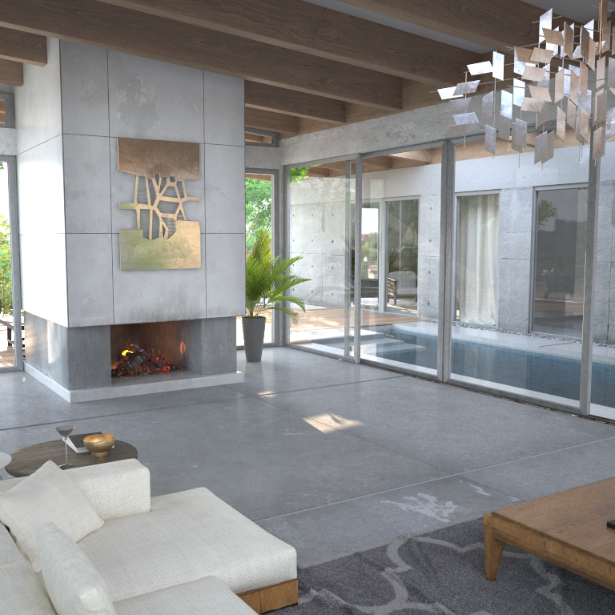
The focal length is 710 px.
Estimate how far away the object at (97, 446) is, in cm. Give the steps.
Opposite edges: (83, 442), (114, 442)
Physical size ~ 17.6 cm
Size in pixels = 114 - 83 = 31 px
Depth = focal length * physical size / size in pixels = 710 * 17.6 / 31 = 403.1 cm
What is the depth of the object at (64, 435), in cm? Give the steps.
Opposite edges: (64, 425), (69, 468)
Physical size ~ 23.2 cm
Size in pixels = sqrt((69 - 64)**2 + (468 - 425)**2) = 43 px
Depth = focal length * physical size / size in pixels = 710 * 23.2 / 43 = 383.1 cm
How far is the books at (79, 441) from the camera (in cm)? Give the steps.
Opposite edges: (68, 436), (104, 433)
Physical size ~ 21.2 cm
Size in pixels = sqrt((104 - 68)**2 + (436 - 433)**2) = 36 px
Depth = focal length * physical size / size in pixels = 710 * 21.2 / 36 = 418.1 cm
